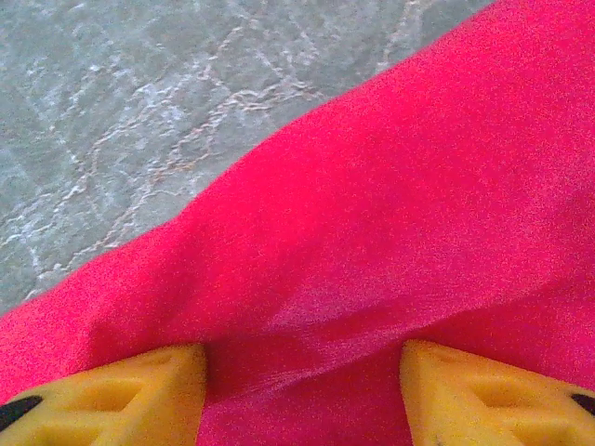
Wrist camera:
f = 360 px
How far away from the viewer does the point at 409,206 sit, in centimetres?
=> That's 8.2cm.
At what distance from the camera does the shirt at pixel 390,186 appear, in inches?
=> Depth: 3.2in.
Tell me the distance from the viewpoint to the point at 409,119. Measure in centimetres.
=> About 8.1cm from the camera.
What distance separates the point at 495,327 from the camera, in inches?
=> The point at 495,327 sits about 3.4in away.
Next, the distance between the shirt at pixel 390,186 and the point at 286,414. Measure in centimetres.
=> They're about 6.6cm apart.
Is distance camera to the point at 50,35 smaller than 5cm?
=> no
